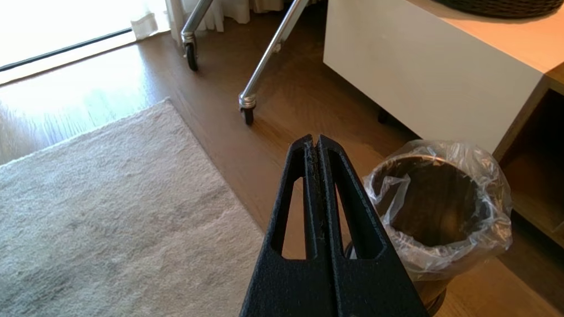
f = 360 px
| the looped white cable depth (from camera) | No looped white cable in this image |
| bin (x, y) | 436,206 |
| farther object (the spot at pixel 167,28 | the spot at pixel 477,169) | The spot at pixel 167,28 |
